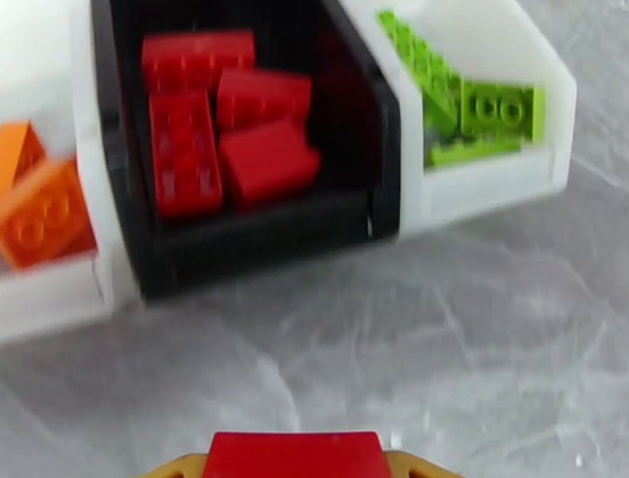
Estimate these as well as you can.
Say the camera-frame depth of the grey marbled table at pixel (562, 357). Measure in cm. 25
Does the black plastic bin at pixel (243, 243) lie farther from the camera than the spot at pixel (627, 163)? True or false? False
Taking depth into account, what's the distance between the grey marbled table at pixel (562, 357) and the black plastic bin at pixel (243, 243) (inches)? 8
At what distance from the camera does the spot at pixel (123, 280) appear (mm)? 182
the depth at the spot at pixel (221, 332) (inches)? 9
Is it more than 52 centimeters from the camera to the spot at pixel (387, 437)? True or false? False
